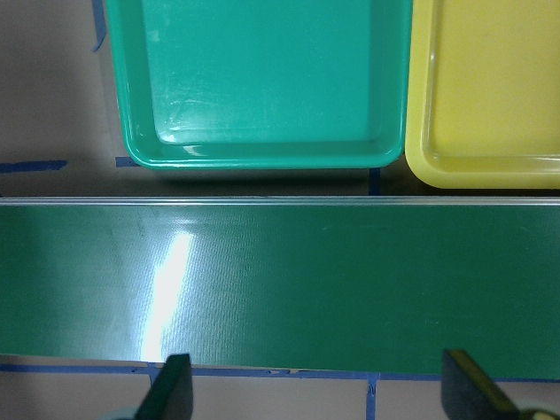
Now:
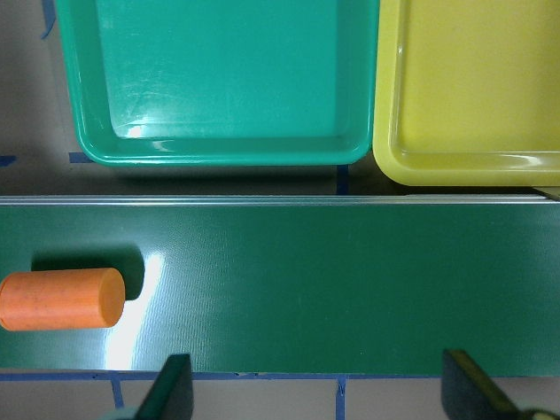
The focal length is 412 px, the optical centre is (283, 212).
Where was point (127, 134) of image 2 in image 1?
[169, 139]
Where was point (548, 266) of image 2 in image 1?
out of view
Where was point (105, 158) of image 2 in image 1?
[150, 161]
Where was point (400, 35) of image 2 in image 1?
[432, 42]
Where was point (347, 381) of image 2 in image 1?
[378, 382]
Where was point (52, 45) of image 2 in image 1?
[102, 57]
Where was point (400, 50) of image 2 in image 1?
[432, 56]
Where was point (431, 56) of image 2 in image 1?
[462, 62]
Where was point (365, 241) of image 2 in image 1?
[398, 241]
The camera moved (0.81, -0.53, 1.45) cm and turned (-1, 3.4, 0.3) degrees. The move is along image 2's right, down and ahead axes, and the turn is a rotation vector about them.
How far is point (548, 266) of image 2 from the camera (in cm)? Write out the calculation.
Same point in image 1: out of view, so can't triangulate
Depth: about 31.5 cm
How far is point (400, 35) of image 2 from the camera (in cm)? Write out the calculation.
Same point in image 1: (432, 42)
Lens distortion: small
With the camera's turn undone = (432, 42) rotated by (1, -3.4, -0.3) degrees = (405, 36)
Shift in x = 405 - 400 = 5 px, too small to triangulate
Depth: about 31.8 cm
